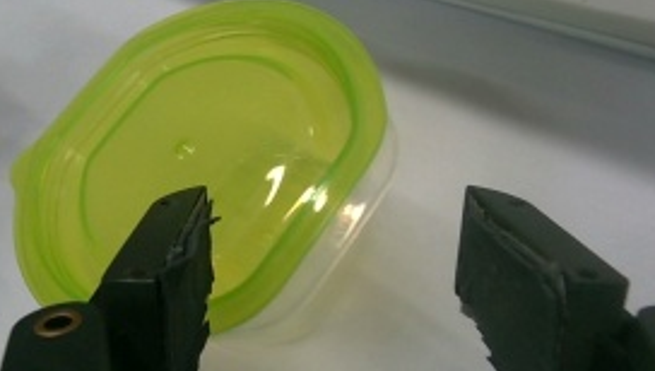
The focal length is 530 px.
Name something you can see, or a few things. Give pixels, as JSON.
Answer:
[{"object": "green lid", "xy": [217, 162]}]

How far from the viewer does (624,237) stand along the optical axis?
0.497ft

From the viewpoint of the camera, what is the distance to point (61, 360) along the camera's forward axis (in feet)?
0.191

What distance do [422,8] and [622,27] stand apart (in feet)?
0.252

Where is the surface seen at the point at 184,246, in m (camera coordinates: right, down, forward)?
(-0.022, 0.009, 0.079)

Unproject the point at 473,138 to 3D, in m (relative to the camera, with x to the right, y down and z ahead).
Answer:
(0.049, -0.016, 0.184)

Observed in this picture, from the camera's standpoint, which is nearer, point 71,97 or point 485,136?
point 485,136

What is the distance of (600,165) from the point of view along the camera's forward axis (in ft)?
0.539

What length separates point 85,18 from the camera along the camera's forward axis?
0.312 metres

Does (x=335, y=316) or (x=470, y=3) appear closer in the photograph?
(x=335, y=316)

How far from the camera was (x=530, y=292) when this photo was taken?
0.078 meters

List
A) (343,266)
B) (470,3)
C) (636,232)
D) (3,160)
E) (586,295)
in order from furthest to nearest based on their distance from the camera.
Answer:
(3,160), (470,3), (343,266), (636,232), (586,295)

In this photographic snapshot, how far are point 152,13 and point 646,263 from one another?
261mm

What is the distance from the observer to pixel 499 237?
0.281ft

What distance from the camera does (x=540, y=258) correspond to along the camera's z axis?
0.253ft

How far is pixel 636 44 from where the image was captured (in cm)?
17.6

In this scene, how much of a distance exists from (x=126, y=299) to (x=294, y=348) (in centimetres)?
10.5

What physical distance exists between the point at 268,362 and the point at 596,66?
0.480 ft
